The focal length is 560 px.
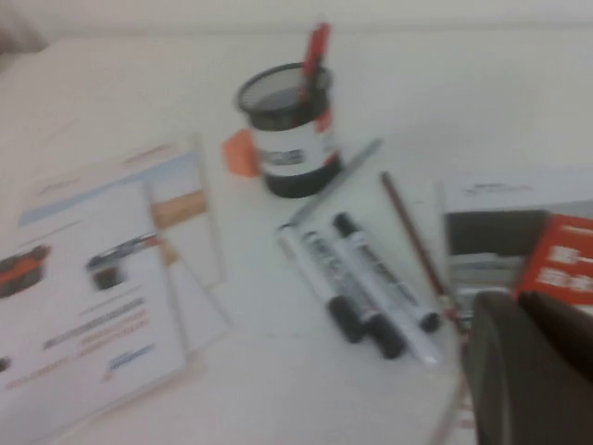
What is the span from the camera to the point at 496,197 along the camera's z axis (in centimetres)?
48.3

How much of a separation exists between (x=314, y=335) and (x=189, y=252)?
0.553ft

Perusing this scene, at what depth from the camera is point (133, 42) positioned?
1.039 meters

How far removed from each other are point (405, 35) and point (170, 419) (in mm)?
607

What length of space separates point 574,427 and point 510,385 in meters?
0.014

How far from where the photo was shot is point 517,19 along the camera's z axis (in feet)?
2.357

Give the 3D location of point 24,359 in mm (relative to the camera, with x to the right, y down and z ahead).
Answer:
(-222, 110, 474)

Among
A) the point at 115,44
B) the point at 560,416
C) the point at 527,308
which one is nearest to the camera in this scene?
the point at 560,416

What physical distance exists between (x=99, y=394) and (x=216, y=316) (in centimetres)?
10.4

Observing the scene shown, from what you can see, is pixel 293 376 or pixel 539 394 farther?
pixel 293 376

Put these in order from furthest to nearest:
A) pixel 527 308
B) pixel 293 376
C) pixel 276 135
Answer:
pixel 276 135, pixel 293 376, pixel 527 308

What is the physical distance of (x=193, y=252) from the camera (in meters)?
0.530

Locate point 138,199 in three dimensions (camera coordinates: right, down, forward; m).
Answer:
(-0.167, -0.032, 0.624)

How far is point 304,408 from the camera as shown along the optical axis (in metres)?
0.376

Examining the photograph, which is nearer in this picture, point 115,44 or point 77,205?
point 77,205

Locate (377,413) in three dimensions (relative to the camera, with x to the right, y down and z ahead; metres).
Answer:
(0.057, 0.118, 0.360)

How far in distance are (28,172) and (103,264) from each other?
10.77 inches

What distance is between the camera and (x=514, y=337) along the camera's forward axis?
0.294 feet

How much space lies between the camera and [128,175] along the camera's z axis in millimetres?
672

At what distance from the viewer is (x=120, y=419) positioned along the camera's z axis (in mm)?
407

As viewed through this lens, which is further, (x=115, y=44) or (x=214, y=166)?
(x=115, y=44)

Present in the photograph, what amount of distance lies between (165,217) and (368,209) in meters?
0.214

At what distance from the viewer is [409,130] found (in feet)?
1.960
